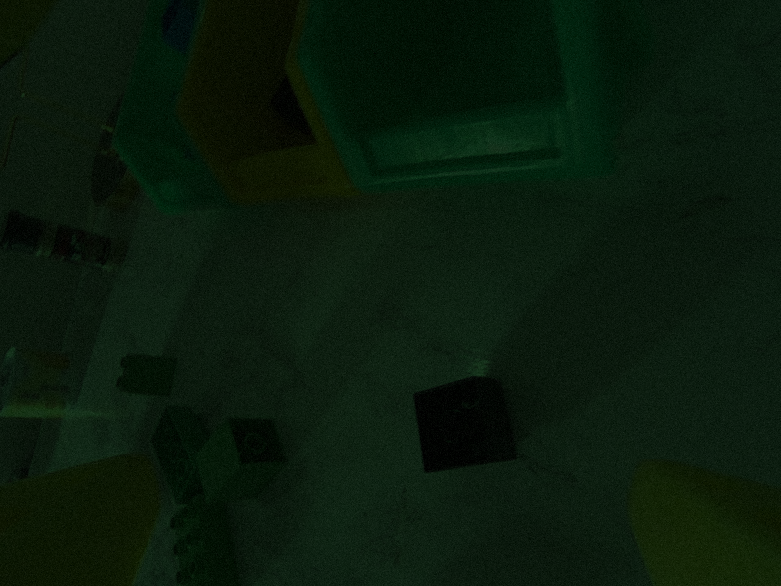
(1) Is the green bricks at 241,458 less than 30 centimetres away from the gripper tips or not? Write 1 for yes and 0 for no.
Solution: 1
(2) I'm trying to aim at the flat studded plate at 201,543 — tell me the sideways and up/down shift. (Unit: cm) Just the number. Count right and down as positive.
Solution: -11.4, 18.0
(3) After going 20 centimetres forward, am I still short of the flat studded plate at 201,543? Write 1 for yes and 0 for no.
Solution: 0
